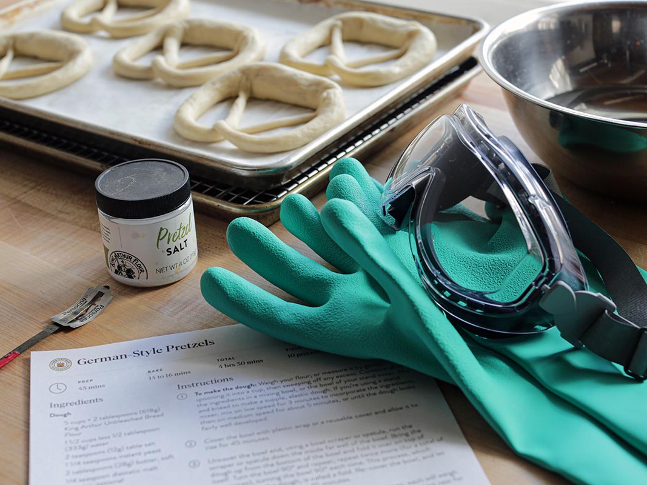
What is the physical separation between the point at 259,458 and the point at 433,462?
124 millimetres

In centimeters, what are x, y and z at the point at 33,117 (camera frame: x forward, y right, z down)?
(89, -38, -16)

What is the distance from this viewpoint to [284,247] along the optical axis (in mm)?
630

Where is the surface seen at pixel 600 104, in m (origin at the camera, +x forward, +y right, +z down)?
(0.87, 0.35, -0.17)

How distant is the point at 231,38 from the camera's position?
1.13 metres

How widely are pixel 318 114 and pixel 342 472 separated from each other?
1.70 ft

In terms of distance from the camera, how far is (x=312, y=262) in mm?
627

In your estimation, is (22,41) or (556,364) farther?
(22,41)

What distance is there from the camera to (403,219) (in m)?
0.66

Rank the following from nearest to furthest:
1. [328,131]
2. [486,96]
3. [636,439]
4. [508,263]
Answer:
[636,439] < [508,263] < [328,131] < [486,96]

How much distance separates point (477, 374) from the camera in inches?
20.4

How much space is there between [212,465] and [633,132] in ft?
1.60

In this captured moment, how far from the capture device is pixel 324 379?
563 mm

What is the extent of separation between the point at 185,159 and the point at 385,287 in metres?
0.34

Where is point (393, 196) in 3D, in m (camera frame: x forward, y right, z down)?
(0.64, 0.07, -0.04)

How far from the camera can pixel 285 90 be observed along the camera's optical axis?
3.14ft

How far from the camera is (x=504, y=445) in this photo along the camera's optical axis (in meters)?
0.51

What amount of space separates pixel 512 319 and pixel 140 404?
12.0 inches

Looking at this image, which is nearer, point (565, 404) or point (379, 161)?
point (565, 404)

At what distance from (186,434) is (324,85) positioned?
0.56 metres

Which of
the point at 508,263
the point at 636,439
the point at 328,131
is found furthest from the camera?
the point at 328,131

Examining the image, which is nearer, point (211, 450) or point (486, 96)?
point (211, 450)

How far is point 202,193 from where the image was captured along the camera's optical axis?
0.78 m
